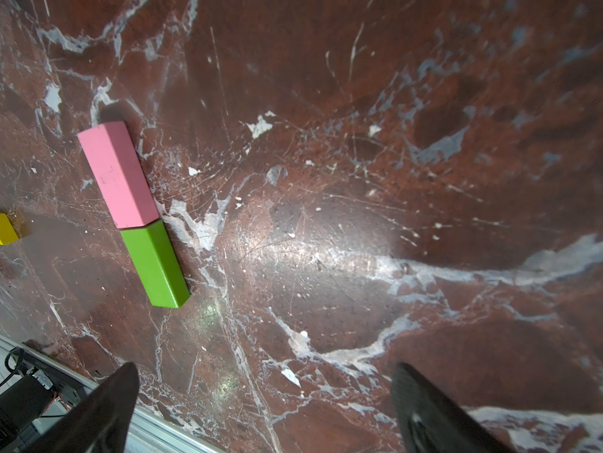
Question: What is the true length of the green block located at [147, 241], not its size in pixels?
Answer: 0.060 meters.

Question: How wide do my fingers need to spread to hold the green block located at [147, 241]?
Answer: 0.031 meters.

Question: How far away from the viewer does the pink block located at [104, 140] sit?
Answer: 0.150 meters.

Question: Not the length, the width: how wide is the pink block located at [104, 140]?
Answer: 0.031 meters.

